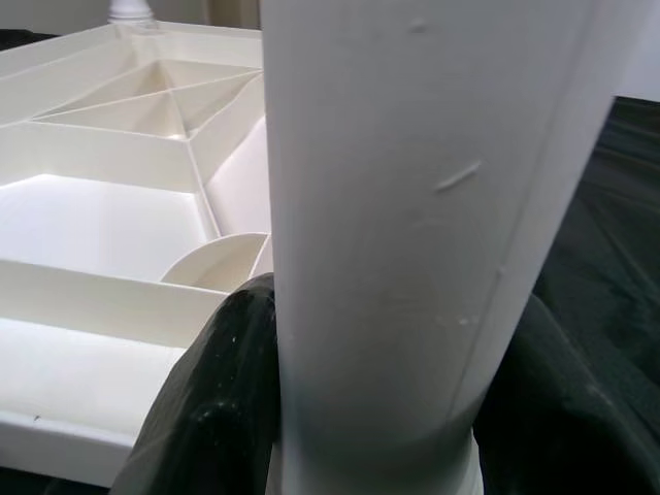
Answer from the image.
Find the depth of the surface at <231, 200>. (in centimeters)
It's roughly 24.0 centimeters from the lens.
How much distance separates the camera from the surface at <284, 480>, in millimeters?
Somewhere near 73 millimeters.
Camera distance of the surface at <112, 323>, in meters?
Its depth is about 0.160 meters.
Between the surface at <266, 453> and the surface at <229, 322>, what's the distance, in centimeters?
About 2.0 centimeters.
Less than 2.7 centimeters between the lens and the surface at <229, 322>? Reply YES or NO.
NO
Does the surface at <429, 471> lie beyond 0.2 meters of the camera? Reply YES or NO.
NO
